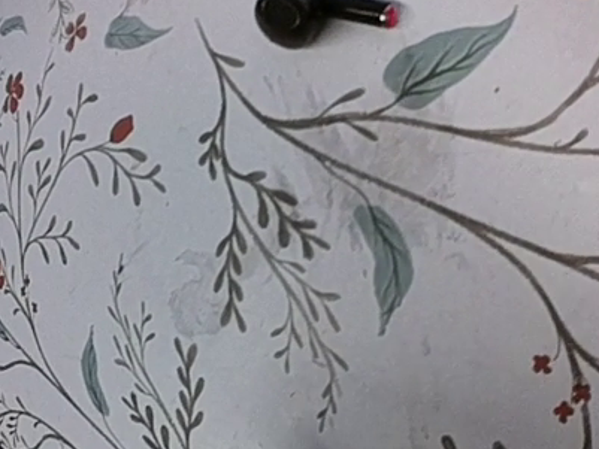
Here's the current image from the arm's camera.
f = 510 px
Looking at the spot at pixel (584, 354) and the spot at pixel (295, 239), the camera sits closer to the spot at pixel (584, 354).
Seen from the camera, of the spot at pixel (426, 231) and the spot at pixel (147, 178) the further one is the spot at pixel (147, 178).
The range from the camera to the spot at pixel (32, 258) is 0.172 meters.
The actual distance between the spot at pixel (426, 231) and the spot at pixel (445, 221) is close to 0.005 meters.
